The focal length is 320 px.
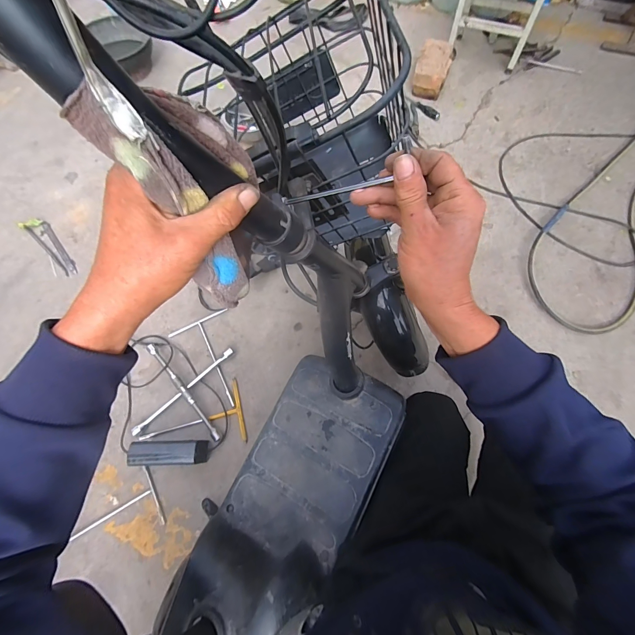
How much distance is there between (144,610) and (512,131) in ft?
5.964

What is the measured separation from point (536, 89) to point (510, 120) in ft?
0.681

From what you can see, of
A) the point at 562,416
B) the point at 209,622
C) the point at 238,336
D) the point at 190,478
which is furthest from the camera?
the point at 238,336

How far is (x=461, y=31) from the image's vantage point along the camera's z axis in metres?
1.315

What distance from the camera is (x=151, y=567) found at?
0.794 m

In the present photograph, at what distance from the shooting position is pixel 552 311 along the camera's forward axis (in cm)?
96.3

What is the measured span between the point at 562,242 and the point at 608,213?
0.722 feet

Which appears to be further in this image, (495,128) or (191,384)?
(495,128)

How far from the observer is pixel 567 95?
3.928ft

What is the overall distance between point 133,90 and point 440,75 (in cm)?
144.0

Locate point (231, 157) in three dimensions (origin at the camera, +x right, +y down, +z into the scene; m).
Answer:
(-0.064, -0.119, 0.233)

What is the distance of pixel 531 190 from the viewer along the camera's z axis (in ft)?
3.571

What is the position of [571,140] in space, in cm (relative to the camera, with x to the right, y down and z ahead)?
(92.6, -64.7, 113.1)

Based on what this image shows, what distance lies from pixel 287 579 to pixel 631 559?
44.6cm

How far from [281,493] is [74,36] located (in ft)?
2.164

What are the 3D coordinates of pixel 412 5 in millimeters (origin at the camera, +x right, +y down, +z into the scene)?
(445, -1460, 1440)

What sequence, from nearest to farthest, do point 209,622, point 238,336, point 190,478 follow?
point 209,622, point 190,478, point 238,336

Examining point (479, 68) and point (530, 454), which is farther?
point (479, 68)

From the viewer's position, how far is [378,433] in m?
0.615

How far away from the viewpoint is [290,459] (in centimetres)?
63.9

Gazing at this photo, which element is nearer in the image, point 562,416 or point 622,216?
point 562,416

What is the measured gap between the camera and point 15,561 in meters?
0.209

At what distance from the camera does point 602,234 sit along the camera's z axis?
3.380ft
